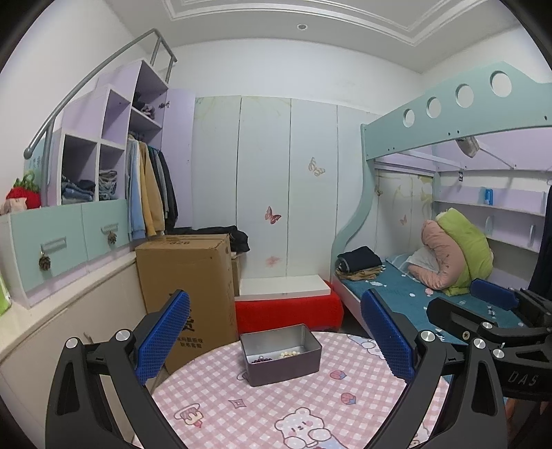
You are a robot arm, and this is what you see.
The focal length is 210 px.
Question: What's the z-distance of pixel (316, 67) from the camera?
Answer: 150.0 cm

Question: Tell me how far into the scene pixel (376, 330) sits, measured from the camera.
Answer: 9.0 cm

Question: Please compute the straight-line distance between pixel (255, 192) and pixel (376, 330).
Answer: 159.1 cm

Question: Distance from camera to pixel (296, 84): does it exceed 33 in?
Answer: Yes

